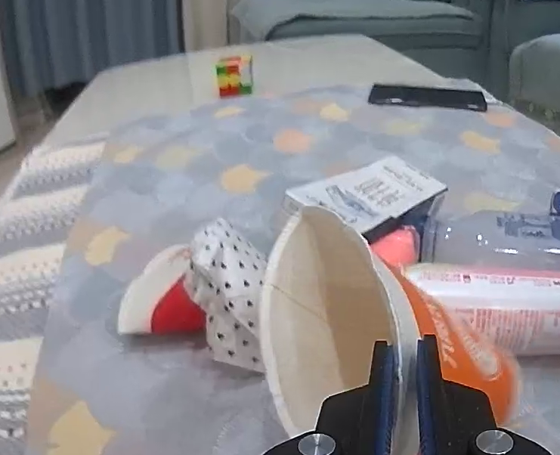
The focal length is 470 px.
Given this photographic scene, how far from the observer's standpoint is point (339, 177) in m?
0.31

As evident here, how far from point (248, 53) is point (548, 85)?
797 mm

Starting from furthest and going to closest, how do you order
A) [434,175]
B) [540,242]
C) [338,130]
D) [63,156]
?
[63,156], [338,130], [434,175], [540,242]

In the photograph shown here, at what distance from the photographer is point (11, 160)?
173.9 cm

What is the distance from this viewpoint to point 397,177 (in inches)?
13.06

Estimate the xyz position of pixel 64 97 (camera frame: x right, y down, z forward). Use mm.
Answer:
(-1159, -652, 2184)

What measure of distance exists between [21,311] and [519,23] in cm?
138.2

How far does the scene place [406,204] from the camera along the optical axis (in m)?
0.30

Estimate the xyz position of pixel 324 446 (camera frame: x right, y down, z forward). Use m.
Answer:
(0.006, 0.037, 0.073)

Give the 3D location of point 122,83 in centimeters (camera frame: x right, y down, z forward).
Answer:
(-34.9, -29.8, 92.5)

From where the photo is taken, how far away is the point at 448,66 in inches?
53.28

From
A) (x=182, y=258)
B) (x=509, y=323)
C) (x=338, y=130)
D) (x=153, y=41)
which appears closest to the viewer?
(x=509, y=323)

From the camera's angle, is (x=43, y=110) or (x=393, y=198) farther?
(x=43, y=110)

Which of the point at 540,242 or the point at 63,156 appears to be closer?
the point at 540,242

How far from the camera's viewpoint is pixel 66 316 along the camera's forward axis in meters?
0.31

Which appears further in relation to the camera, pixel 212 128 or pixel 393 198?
pixel 212 128

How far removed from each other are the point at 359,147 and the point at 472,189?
0.14m

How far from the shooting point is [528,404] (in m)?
0.20

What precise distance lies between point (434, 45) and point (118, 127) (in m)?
1.05

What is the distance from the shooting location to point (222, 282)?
0.24m

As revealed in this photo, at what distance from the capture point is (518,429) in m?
0.19

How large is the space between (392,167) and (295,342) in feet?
0.75

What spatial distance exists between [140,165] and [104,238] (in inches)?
5.41
